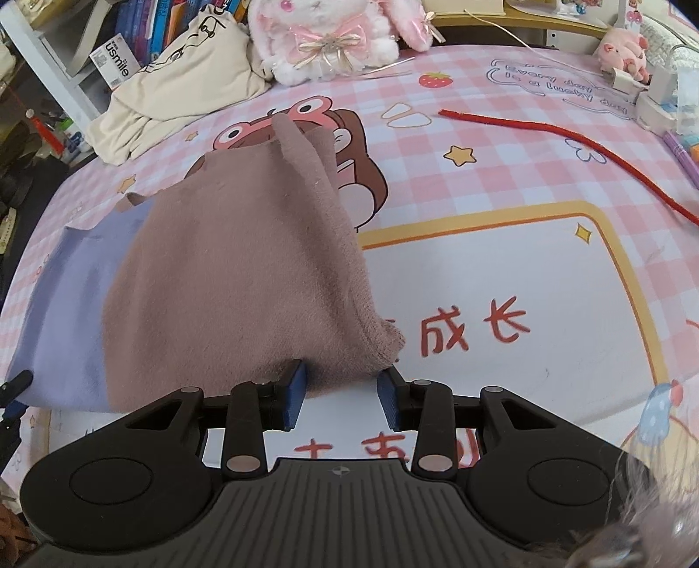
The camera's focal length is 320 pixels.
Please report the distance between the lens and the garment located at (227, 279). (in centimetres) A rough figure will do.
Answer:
17 cm
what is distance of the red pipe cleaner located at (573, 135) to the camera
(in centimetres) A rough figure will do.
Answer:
21 cm
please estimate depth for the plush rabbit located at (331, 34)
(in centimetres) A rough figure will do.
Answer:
28 cm
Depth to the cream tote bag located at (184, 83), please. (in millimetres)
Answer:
363 mm
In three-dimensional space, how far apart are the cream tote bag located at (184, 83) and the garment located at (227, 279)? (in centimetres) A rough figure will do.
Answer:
39 cm
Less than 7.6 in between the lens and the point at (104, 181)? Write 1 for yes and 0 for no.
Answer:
0
